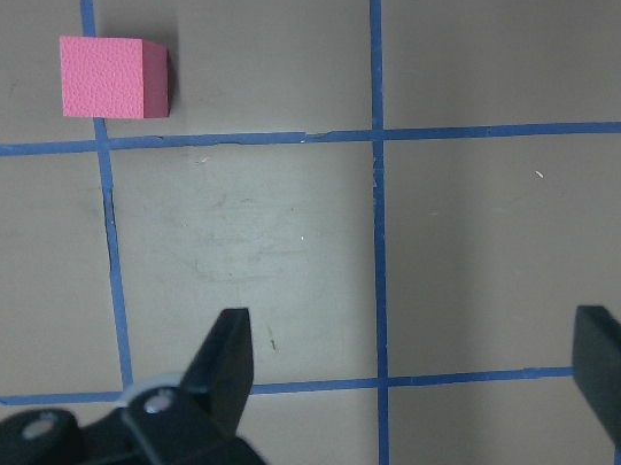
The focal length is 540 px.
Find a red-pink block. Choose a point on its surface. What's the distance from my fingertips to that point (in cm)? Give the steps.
Where the fingertips would meet: pixel (411, 318), depth ≈ 15.9 cm
Red-pink block: pixel (115, 77), depth ≈ 39.9 cm
Ahead = object depth - fingertip depth = 39.9 - 15.9 = 24.0 cm
Right of the fingertips ≈ -20.4 cm
Down from the fingertips ≈ -12.1 cm
Distance = sqrt(ahead^2 + right^2 + down^2) = sqrt(24.0^2 + (-20.4)^2 + (-12.1)^2) = 33.7 cm
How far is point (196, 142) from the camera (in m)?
0.47
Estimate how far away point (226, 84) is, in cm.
46.2
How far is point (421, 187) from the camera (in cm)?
48.7
